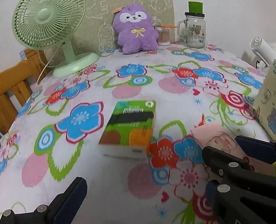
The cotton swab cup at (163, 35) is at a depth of 49 centimeters.
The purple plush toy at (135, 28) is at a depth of 42 centimeters.
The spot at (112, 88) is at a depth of 28 centimeters.
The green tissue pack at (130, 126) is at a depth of 15 centimeters.
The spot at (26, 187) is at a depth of 13 centimeters.
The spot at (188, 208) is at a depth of 10 centimeters.
